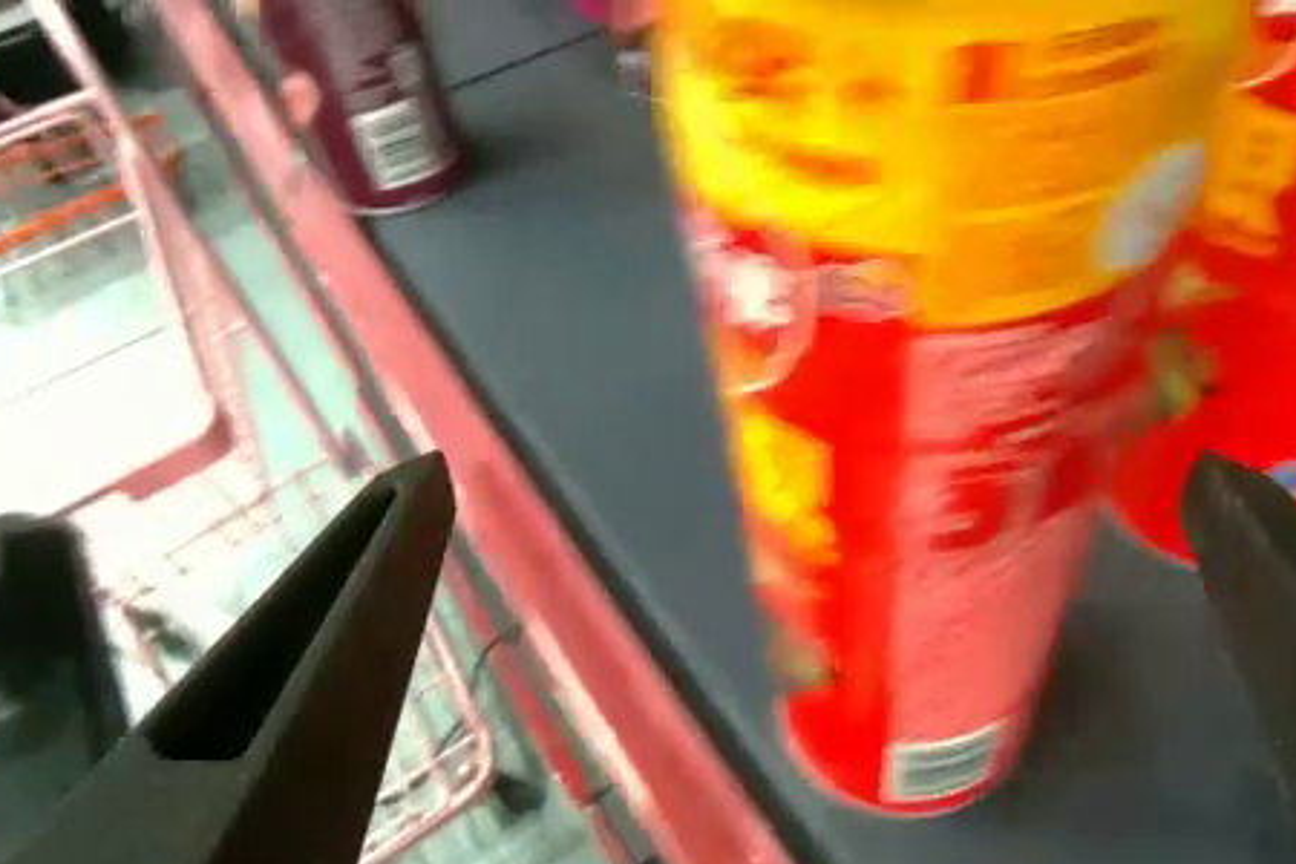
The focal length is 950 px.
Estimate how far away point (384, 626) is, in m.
0.10
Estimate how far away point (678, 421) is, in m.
0.34
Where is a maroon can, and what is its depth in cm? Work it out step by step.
Pixel: (375, 171)
Edge pixels: (307, 119), (431, 64)
Apparent size = √((431 - 307)² + (119 - 64)²) = 136 px
True size ≈ 5.6 cm
Depth = focal length × true size / apparent size = 950 × 5.6 / 136 = 39.1 cm
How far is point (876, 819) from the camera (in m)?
0.24
